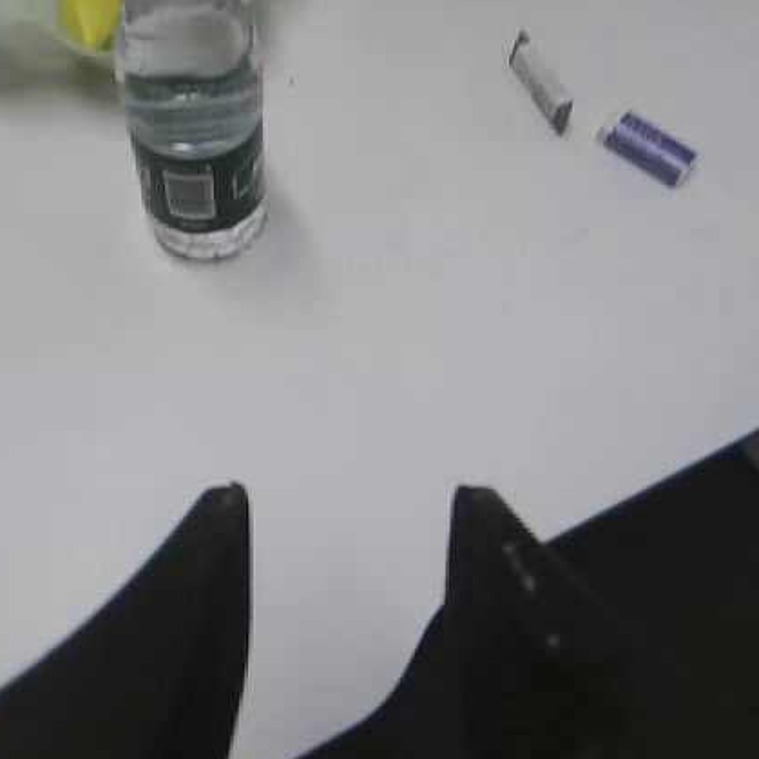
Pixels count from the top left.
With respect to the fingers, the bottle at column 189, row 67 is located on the left.
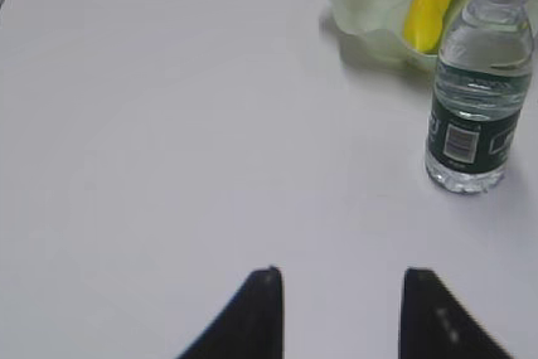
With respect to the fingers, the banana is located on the right.
